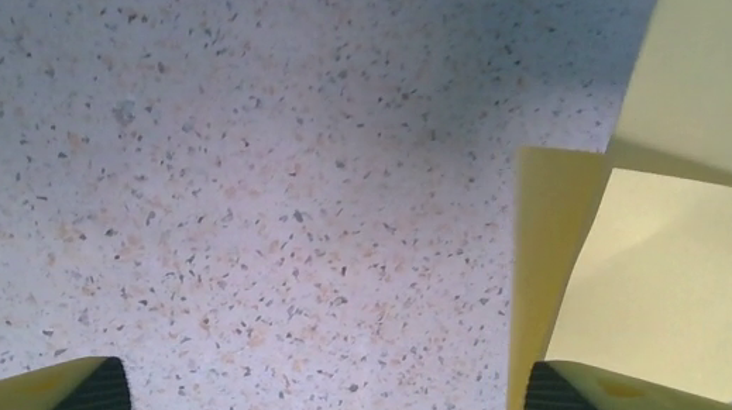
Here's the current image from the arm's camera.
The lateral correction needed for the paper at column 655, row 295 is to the right.
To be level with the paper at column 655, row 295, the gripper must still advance 4.3 cm.
